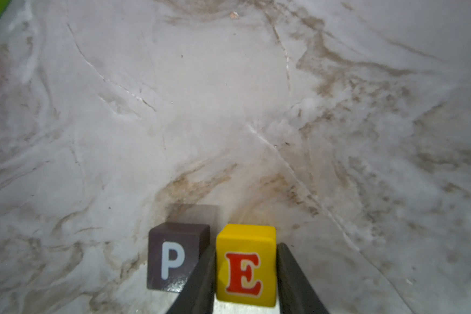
What three-part shift, in the hand's frame, reaches the dark block at (173, 256)? Give it in m. No need to be exact. left 0.04, then down 0.00, then back 0.00
Give the distance from the end effector fingertips to the yellow block at (245, 266). Give it in m. No need to be exact. Leave out the unit. 0.01
